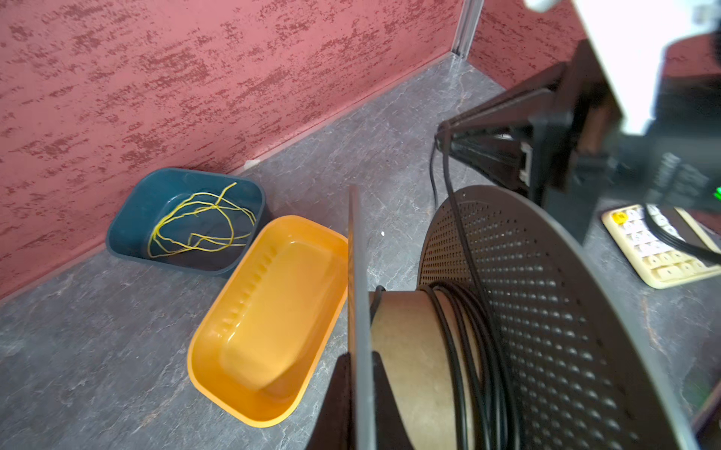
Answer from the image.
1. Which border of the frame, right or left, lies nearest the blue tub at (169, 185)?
left
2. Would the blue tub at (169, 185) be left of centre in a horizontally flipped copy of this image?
no
